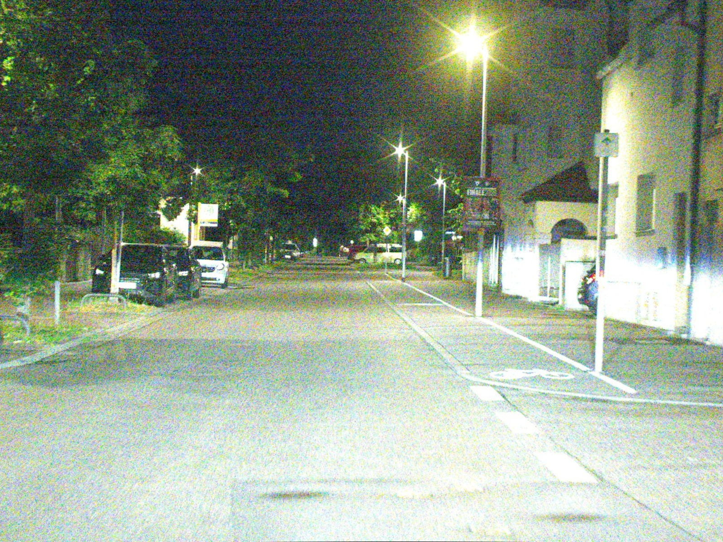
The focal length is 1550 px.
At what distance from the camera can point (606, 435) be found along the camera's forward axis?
506 inches

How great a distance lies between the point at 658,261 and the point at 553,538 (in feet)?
70.6

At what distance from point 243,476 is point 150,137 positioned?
81.6ft

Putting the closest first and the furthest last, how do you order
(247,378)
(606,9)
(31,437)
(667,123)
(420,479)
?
(420,479), (31,437), (247,378), (667,123), (606,9)

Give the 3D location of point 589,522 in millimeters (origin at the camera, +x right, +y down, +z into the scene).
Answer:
(1313, 1438, 8896)

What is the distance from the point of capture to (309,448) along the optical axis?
1191 centimetres

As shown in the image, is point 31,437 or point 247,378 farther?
point 247,378

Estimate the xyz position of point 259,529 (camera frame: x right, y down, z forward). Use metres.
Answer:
(-0.56, 1.40, 8.46)

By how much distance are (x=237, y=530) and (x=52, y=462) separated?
2.89 m

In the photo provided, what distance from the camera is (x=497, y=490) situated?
9.99 meters

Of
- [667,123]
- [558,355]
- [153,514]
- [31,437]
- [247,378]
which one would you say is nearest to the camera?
[153,514]

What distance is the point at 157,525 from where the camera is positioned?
8625mm

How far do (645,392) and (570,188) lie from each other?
2849 cm

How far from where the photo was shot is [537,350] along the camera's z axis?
22381 millimetres

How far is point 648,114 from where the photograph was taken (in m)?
30.6

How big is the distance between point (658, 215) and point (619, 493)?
20.9m

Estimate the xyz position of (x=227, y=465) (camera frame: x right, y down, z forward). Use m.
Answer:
(-0.93, 1.36, 10.85)

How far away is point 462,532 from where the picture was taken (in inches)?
332

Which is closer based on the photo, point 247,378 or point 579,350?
point 247,378

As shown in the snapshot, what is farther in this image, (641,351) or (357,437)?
(641,351)

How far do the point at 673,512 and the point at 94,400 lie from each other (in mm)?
7592

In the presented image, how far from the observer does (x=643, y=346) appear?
23.1m

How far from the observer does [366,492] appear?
9.80 m
